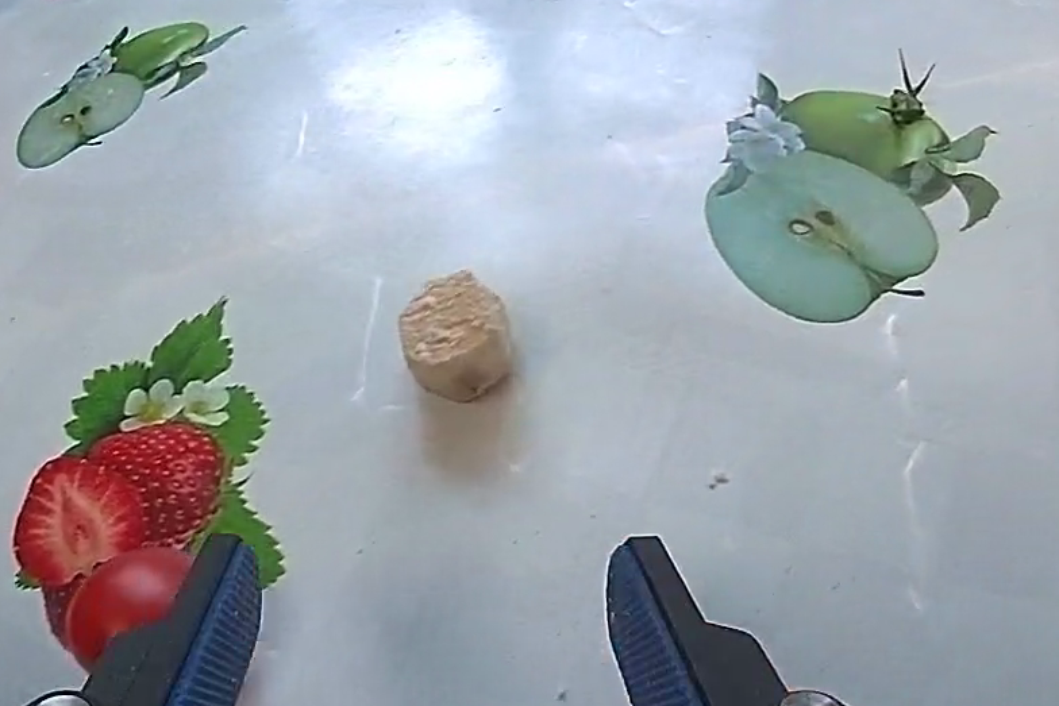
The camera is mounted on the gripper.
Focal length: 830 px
Grasp planning: width of the beige chunk?
0.023 m

Checking: how far is the beige chunk from my camera right now?
0.170 m

